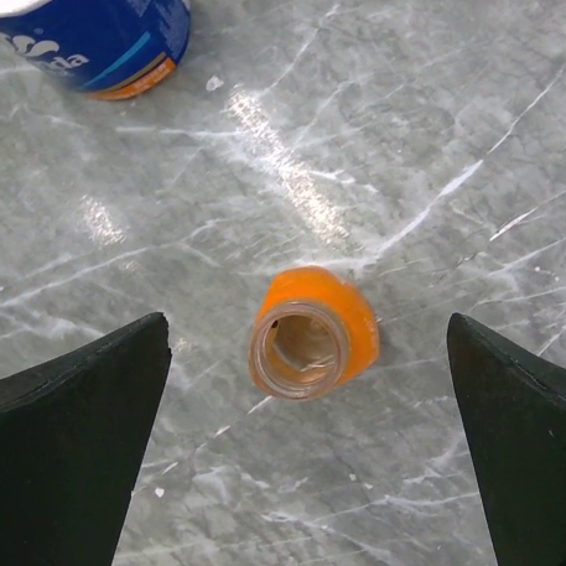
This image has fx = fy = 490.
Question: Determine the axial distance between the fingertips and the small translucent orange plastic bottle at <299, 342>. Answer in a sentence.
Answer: The approach-axis offset between the TCP and the small translucent orange plastic bottle at <299, 342> is 71 mm.

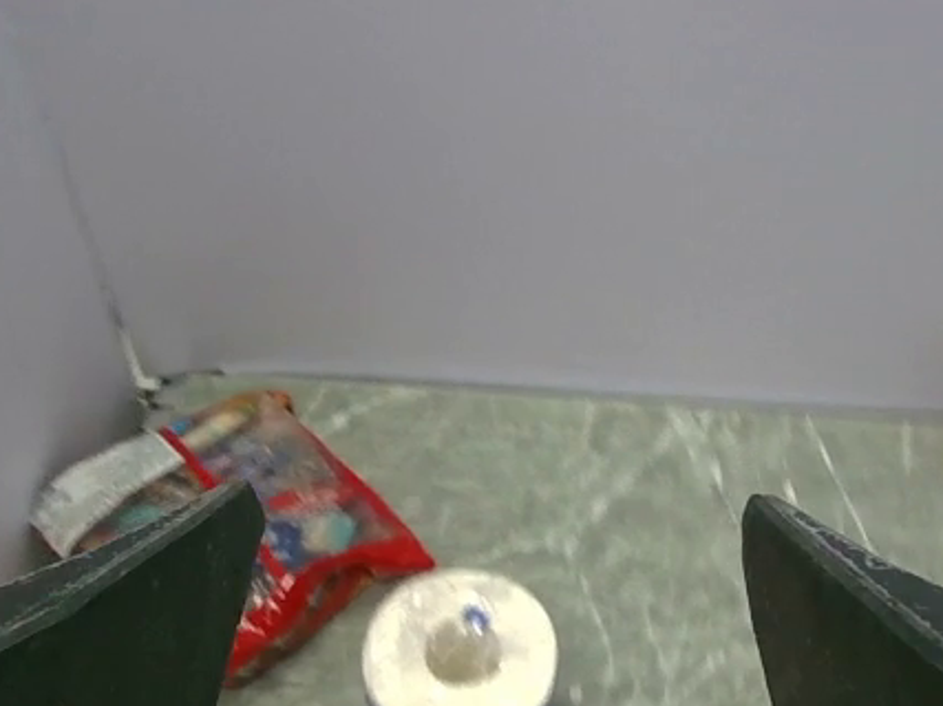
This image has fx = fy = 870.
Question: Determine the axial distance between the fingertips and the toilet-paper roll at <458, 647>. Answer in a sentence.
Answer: The approach-axis offset between the TCP and the toilet-paper roll at <458, 647> is 111 mm.

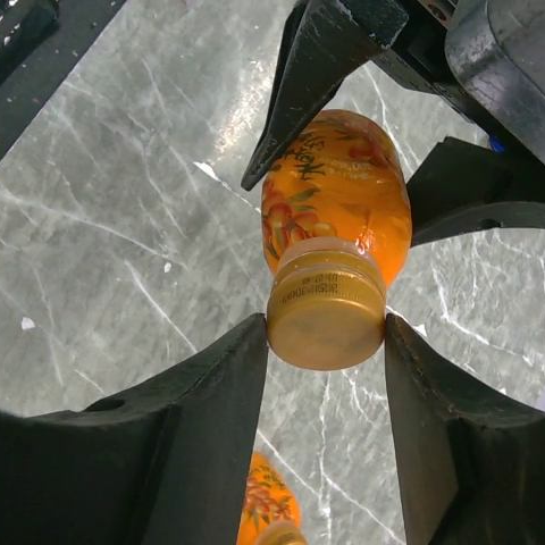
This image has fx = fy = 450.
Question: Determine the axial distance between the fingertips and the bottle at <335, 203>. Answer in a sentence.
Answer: The approach-axis offset between the TCP and the bottle at <335, 203> is 40 mm.

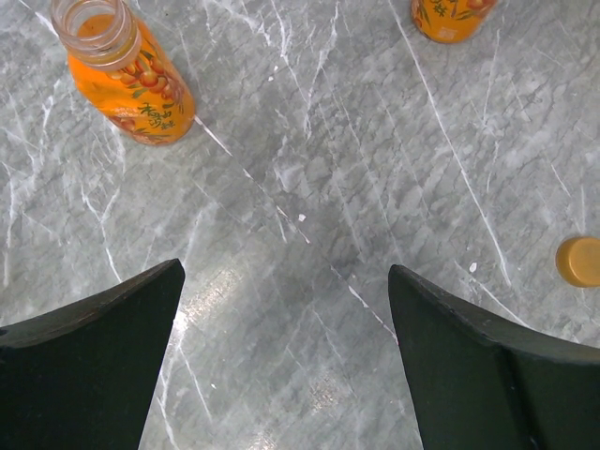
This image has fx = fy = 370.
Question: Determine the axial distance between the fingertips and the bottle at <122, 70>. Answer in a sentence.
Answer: The approach-axis offset between the TCP and the bottle at <122, 70> is 120 mm.

